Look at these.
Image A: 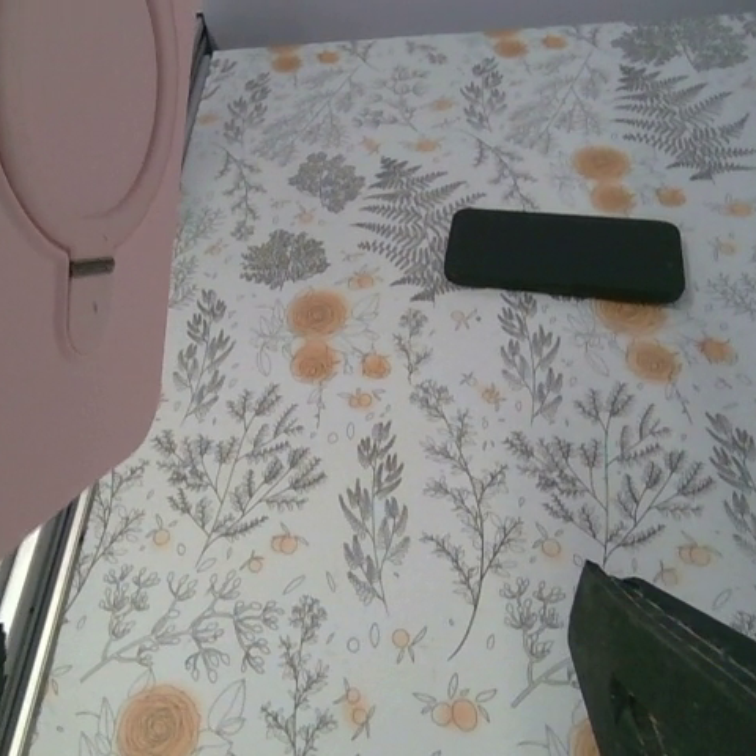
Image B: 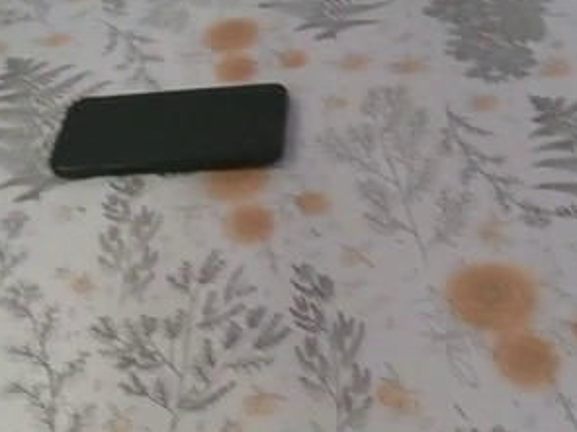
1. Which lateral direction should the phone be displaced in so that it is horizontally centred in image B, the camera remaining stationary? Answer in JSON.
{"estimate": "right"}
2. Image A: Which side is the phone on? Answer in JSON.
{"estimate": "right"}
